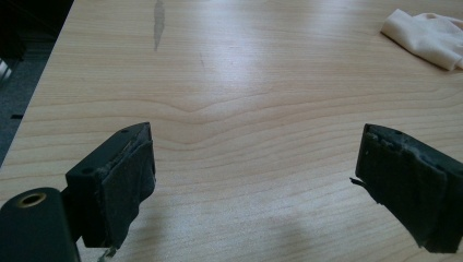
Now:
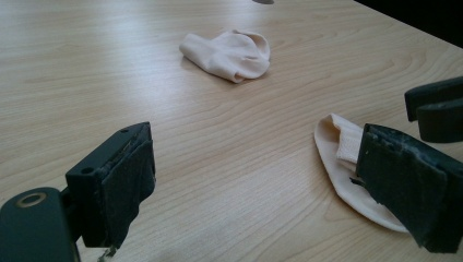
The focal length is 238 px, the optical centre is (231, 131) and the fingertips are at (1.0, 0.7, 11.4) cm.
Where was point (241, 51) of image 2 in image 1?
[454, 38]
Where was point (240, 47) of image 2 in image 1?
[447, 33]
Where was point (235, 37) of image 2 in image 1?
[443, 22]
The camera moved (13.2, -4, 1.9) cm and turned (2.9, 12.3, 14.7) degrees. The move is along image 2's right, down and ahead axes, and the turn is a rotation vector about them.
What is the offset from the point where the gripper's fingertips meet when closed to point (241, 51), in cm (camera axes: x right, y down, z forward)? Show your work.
In image 1: (454, 38)
Lens distortion: small
Without the rotation = (454, 38) rotated by (-2.9, -12.3, -14.7) degrees = (347, 25)
Shift in x = 347 − 241 = 106 px
Pixels from centre = 347 − 231 = 116 px
Depth = (focal length × move right − pixels from centre × move ahead) ÷ shift = (238 × 13.2 − 116 × 1.9) ÷ 106 = (3141.6 − 220.4) ÷ 106 = 2921.2 ÷ 106 = 27.6 cm
Right of the camera = (x − centre x) × depth ÷ focal length = (241 − 231) × 27.6 ÷ 238 = 1.2 cm
Down from the camera = (y − centre y) × depth ÷ focal length = (51 − 131) × 27.6 ÷ 238 = -9.3 cm
Offset = (right, down, depth) − fingertips = (1.2, -9.3, 27.6) − (1.0, 0.7, 11.4) = (0.2, -10.0, 16.2) cm
Between the fingers? no
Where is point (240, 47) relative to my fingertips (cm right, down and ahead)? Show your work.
In image 1: (447, 33)
Lens distortion: small
Without the rotation = (447, 33) rotated by (-2.9, -12.3, -14.7) degrees = (341, 21)
Shift in x = 341 − 240 = 101 px
Pixels from centre = 341 − 231 = 110 px
Depth = (focal length × move right − pixels from centre × move ahead) ÷ shift = (238 × 13.2 − 110 × 1.9) ÷ 101 = (3141.6 − 209) ÷ 101 = 2932.6 ÷ 101 = 29.0 cm
Right of the camera = (x − centre x) × depth ÷ focal length = (240 − 231) × 29.0 ÷ 238 = 1.1 cm
Down from the camera = (y − centre y) × depth ÷ focal length = (47 − 131) × 29.0 ÷ 238 = -10.2 cm
Offset = (right, down, depth) − fingertips = (1.1, -10.2, 29.0) − (1.0, 0.7, 11.4) = (0.1, -10.9, 17.6) cm
Between the fingers? no
